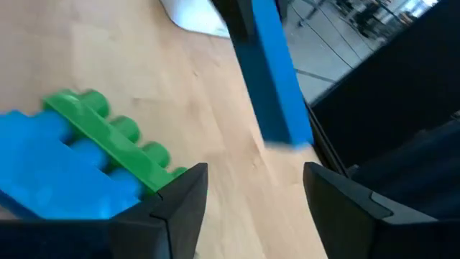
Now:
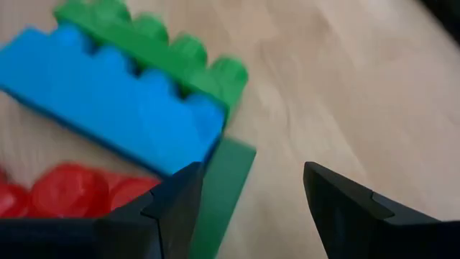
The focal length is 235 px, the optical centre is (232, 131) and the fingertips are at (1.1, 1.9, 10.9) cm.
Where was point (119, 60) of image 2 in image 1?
[95, 156]
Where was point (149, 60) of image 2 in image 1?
[120, 161]
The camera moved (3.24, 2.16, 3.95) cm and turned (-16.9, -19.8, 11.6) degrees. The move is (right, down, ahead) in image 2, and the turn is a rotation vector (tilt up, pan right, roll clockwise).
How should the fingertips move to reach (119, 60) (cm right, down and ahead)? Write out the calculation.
In image 1: (95, 156)
Lens distortion: small
Corrected for the turn = (95, 156) rotated by (16.9, 19.8, -11.6) degrees = (189, 103)
Shift in x = 189 - 119 = 70 px
Pixels from centre = 189 - 232 = -43 px
Depth = (focal length × move right - pixels from centre × move ahead) / shift = (235 × 3.24 - (-43) × 3.95) / 70 = (761.4 - (-169.85)) / 70 = 931.25 / 70 = 13.3 cm
Right of the camera = (x - centre x) × depth / focal length = (119 - 232) × 13.3 / 235 = -6.4 cm
Down from the camera = (y - centre y) × depth / focal length = (60 - 131) × 13.3 / 235 = -4.0 cm
Offset = (right, down, depth) - fingertips = (-6.4, -4.0, 13.3) - (1.1, 1.9, 10.9) = (-7.5, -5.9, 2.4) cm
Would closing now pinch that exact spot? no
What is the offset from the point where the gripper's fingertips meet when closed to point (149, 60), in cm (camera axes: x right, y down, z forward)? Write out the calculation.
In image 1: (120, 161)
Lens distortion: small
Corrected for the turn = (120, 161) rotated by (16.9, 19.8, -11.6) degrees = (209, 104)
Shift in x = 209 - 149 = 60 px
Pixels from centre = 209 - 232 = -23 px
Depth = (focal length × move right - pixels from centre × move ahead) / shift = (235 × 3.24 - (-23) × 3.95) / 60 = (761.4 - (-90.85)) / 60 = 852.25 / 60 = 14.2 cm
Right of the camera = (x - centre x) × depth / focal length = (149 - 232) × 14.2 / 235 = -5.0 cm
Down from the camera = (y - centre y) × depth / focal length = (60 - 131) × 14.2 / 235 = -4.3 cm
Offset = (right, down, depth) - fingertips = (-5.0, -4.3, 14.2) - (1.1, 1.9, 10.9) = (-6.1, -6.2, 3.3) cm
Would closing now pinch that exact spot? no
